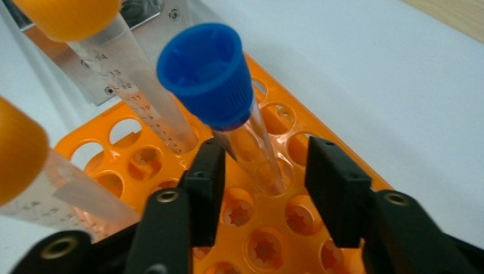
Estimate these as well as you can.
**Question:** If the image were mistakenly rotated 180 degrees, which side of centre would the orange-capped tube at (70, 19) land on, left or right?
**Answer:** right

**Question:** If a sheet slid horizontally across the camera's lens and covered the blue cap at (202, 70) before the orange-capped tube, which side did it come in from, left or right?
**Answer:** right

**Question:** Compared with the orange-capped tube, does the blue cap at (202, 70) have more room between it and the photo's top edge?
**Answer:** yes

